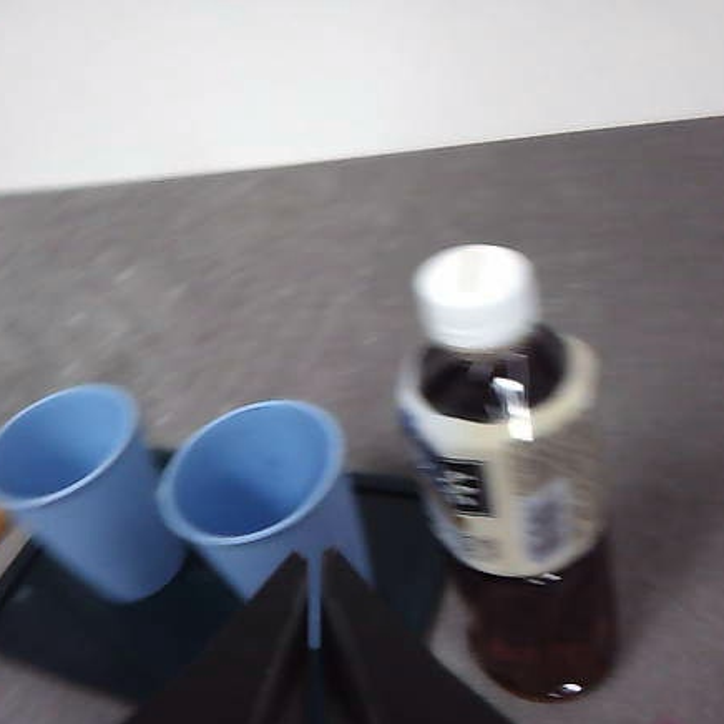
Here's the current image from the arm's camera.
To keep a tool well away from the blue cup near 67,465, on which side of the dark tea bottle near 498,391 should it wait, right or left in the image?
a. right
b. left
a
If the camera were focused on the blue cup, would switching to the dark tea bottle near 498,391 mean focusing nearer?
a. yes
b. no
a
After swapping the positions of the dark tea bottle near 498,391 and the blue cup in an editor, which side of the blue cup is the dark tea bottle near 498,391 on, left or right?
a. right
b. left
b
